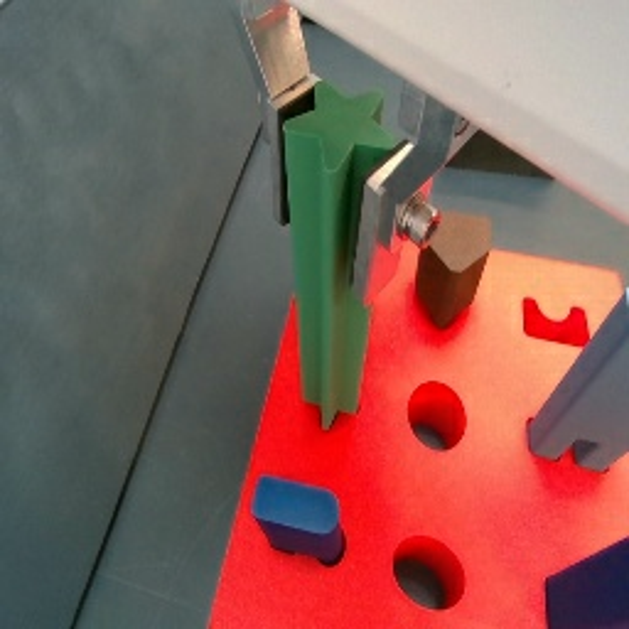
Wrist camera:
Please compute the straight-line distance between the surface at (259, 219) and the surface at (389, 146).
[A] 29.0 cm [B] 41.6 cm [C] 20.3 cm [D] 14.1 cm
A
From where the camera stands, is the surface at (389, 146) or the surface at (210, 119) closer?
[A] the surface at (389, 146) [B] the surface at (210, 119)
A
Need depth of the surface at (119, 256) from the camera.
[A] 31.3 cm [B] 54.6 cm
A
What distance separates the surface at (259, 219) from the camera?
[A] 40.0 cm [B] 72.1 cm
A
I want to know how far the surface at (443, 202) is from the camera.
[A] 63.5 cm [B] 39.0 cm
B
